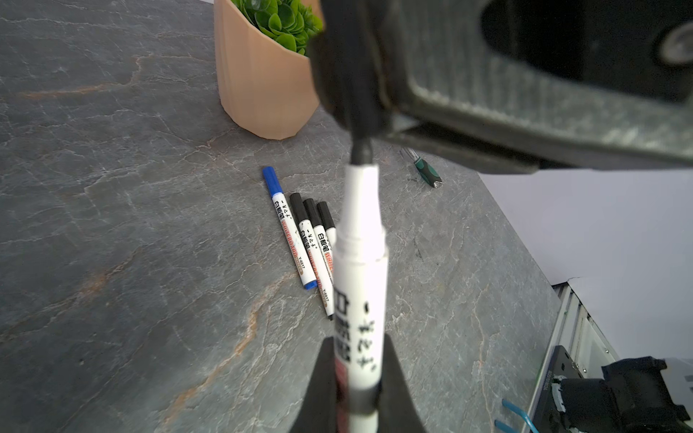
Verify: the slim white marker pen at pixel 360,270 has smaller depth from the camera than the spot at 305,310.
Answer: yes
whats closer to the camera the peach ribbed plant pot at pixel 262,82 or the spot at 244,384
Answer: the spot at 244,384
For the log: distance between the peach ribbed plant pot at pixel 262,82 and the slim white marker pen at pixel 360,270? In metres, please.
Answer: 0.239m
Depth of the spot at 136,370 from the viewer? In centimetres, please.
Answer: 16.7cm
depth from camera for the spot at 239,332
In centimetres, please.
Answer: 20.7cm
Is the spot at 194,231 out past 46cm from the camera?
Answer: no
